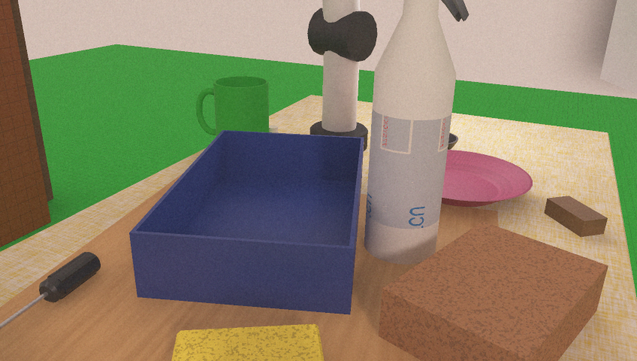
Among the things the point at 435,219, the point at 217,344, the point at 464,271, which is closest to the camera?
the point at 217,344

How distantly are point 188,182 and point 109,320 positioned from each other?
0.183 meters

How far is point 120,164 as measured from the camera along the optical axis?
108.58 inches

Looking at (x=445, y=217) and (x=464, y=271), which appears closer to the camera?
(x=464, y=271)

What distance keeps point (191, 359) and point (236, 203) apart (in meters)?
0.306

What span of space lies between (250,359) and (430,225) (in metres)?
0.242

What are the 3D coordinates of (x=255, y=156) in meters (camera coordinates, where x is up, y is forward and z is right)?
(0.033, 0.740, -0.086)

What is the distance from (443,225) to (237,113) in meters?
0.339

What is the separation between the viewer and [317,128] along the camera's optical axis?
85.4cm

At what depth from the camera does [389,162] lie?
1.688 feet

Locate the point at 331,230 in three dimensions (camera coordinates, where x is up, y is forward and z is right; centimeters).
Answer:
(-5.6, 60.7, 1.5)

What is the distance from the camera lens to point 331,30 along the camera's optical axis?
77.7 centimetres

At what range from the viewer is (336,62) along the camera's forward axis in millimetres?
798

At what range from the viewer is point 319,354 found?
1.259 feet

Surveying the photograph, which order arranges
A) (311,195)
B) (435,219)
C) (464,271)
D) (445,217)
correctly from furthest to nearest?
1. (311,195)
2. (445,217)
3. (435,219)
4. (464,271)

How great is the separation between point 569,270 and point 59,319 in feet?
1.402

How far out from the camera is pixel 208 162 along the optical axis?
66.5 cm

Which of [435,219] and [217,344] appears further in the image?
[435,219]

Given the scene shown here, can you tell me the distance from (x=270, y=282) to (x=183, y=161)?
15.42 inches

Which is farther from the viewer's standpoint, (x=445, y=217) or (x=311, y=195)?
(x=311, y=195)

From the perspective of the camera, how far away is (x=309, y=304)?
47.1 centimetres

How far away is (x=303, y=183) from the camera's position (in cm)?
73.0

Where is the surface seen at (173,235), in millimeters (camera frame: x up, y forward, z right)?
(-46, 461, -123)
